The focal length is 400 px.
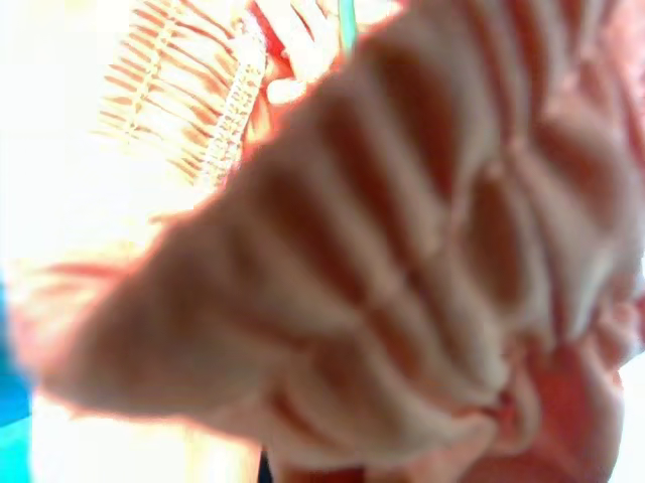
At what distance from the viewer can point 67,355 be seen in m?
0.131

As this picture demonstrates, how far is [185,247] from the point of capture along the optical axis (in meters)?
0.129

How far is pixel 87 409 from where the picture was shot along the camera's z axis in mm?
129

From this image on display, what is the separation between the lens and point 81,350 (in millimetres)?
132

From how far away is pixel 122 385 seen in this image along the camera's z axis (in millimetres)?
133
